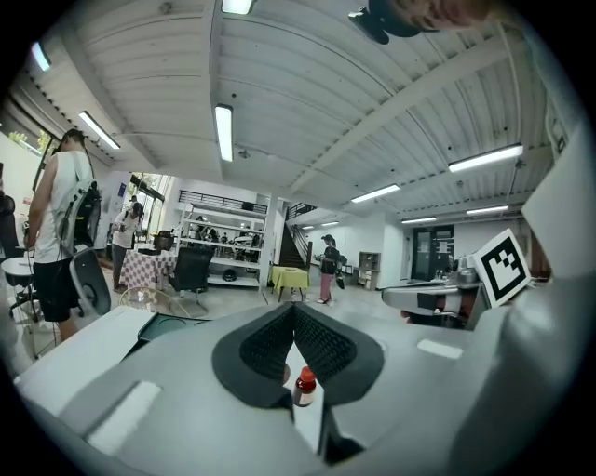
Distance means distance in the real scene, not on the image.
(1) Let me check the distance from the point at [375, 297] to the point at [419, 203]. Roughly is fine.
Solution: 3.1 m.
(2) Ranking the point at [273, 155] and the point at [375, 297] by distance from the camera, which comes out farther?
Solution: The point at [375, 297].
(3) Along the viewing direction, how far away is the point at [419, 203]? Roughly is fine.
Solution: 3.4 m.
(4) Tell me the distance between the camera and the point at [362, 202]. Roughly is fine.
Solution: 4.1 m.
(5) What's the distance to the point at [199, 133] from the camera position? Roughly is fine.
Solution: 1.8 m.
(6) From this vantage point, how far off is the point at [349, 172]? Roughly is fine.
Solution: 2.7 m.
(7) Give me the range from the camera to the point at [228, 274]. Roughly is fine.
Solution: 3.0 m.
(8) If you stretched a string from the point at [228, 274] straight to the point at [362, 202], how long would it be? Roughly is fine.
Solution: 4.3 m.
